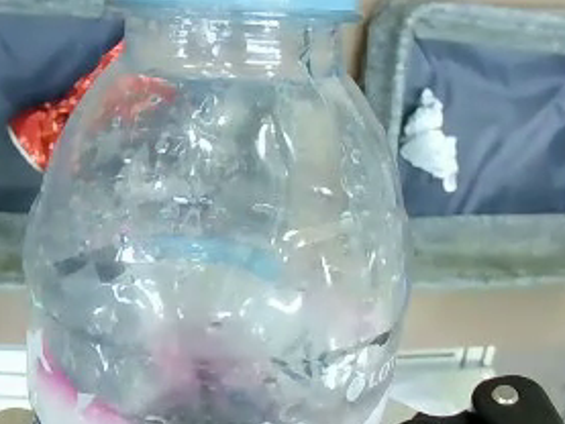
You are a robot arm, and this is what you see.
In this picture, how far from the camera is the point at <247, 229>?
About 8.9 centimeters.

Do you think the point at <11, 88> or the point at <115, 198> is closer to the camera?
The point at <115, 198>.

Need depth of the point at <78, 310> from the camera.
About 9.0 centimeters.

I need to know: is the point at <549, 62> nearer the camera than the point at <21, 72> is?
No.

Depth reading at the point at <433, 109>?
About 59.9 centimeters.

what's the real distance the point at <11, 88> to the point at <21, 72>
About 1.5 centimeters.

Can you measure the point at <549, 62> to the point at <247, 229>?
About 63.4 centimeters.

